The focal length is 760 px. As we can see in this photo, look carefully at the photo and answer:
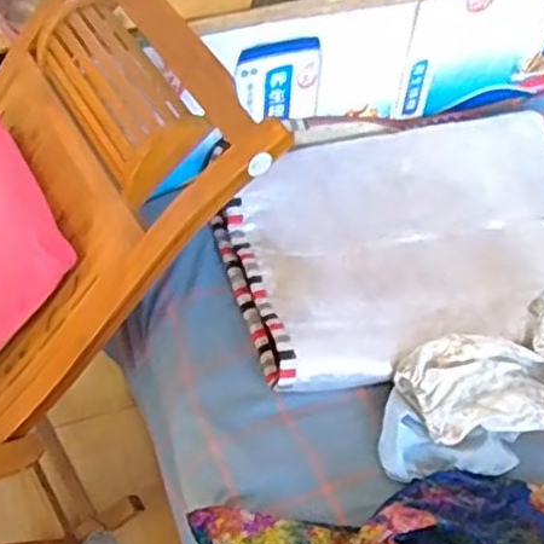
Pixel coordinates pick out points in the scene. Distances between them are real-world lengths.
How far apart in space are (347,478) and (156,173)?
420 mm

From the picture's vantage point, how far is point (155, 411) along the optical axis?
1.05m

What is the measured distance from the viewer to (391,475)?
2.914ft

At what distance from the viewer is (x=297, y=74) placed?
1118 millimetres

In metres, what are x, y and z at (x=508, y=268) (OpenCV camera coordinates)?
(0.310, 0.001, 1.086)

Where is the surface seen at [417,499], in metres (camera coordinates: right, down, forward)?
(0.163, 0.258, 0.867)

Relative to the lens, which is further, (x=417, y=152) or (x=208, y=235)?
(x=417, y=152)

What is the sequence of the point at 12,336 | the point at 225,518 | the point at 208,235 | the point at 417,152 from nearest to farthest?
the point at 225,518, the point at 12,336, the point at 208,235, the point at 417,152

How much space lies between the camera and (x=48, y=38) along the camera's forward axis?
1030 millimetres

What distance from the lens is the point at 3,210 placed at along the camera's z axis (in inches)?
36.01

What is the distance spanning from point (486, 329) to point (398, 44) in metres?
0.42

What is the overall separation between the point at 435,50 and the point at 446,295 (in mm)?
369

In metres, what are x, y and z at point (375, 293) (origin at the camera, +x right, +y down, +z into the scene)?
(0.133, 0.031, 1.038)

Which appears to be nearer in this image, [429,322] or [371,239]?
[429,322]

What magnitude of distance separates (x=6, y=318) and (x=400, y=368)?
48.9 centimetres

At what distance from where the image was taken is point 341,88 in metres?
1.16

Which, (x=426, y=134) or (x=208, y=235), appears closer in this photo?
(x=208, y=235)

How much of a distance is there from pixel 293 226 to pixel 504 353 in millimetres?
322

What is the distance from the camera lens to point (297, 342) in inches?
36.84

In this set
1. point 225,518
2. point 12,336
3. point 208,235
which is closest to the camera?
point 225,518

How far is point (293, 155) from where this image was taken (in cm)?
114.9

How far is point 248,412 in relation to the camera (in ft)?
3.10

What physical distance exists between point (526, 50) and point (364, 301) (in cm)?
50.1
